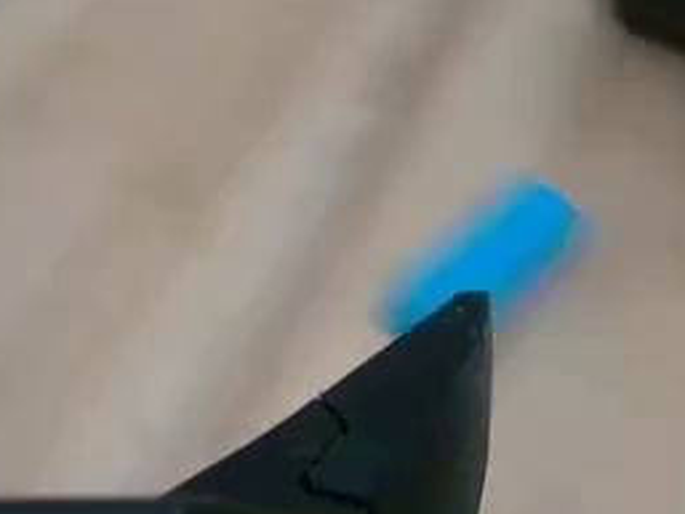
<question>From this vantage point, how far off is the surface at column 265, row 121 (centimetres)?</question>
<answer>28.8 centimeters</answer>
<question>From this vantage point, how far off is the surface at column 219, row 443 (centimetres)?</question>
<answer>22.8 centimeters</answer>
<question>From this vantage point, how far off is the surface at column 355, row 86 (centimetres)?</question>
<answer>29.1 centimeters</answer>
